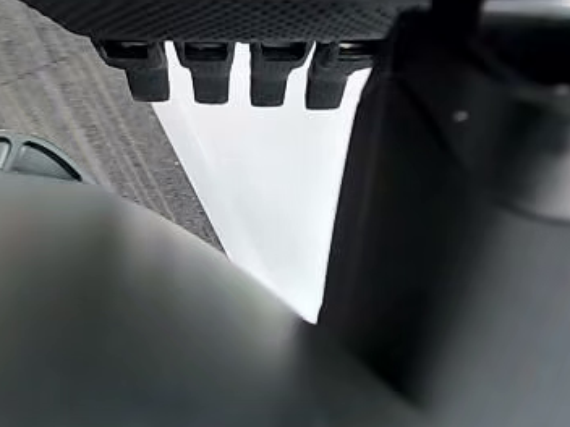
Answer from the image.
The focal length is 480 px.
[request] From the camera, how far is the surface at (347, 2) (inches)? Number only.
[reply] 2.7
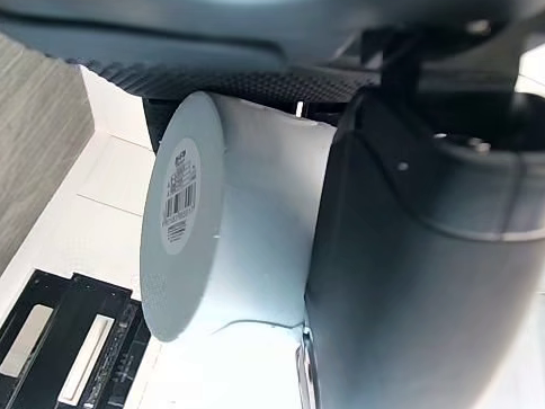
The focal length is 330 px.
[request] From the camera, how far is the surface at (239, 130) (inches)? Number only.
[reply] 3.0
